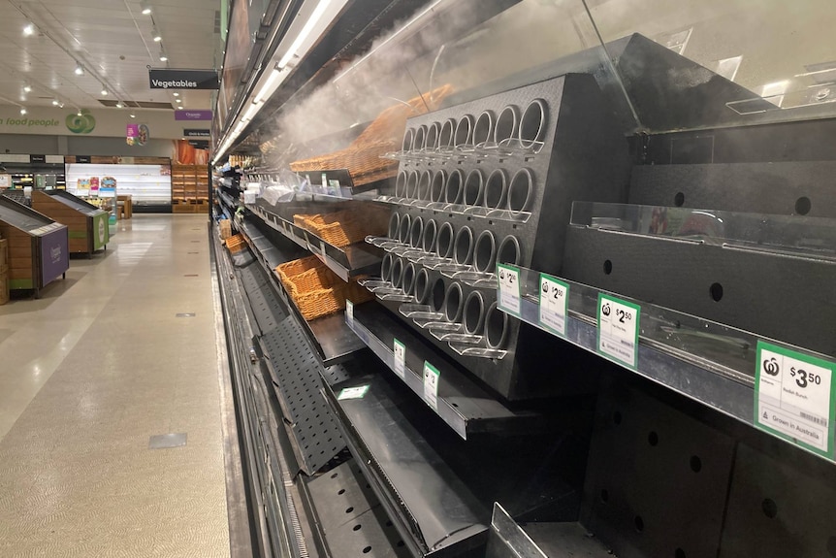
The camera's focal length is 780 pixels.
* **the price tag located at (619, 329) observed depth:** 1.33 m
* **the black plastic shelf located at (451, 379) depth value:** 1.79 m
* **dist the price tag located at (619, 329) to pixel (821, 282):** 0.32 m
* **camera range to pixel (561, 230):** 1.60 m
